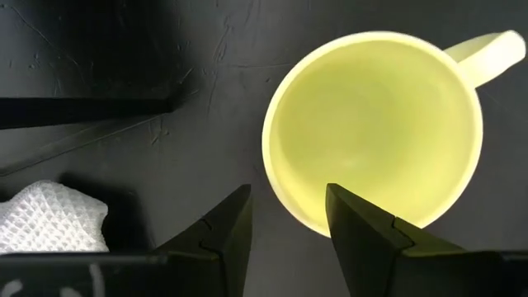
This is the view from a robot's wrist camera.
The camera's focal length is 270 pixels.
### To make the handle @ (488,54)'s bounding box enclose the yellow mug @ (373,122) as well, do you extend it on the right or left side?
Left

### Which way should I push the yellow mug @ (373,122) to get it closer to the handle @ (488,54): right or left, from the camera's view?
Right

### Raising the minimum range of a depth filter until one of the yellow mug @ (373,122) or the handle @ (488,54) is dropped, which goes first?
The handle

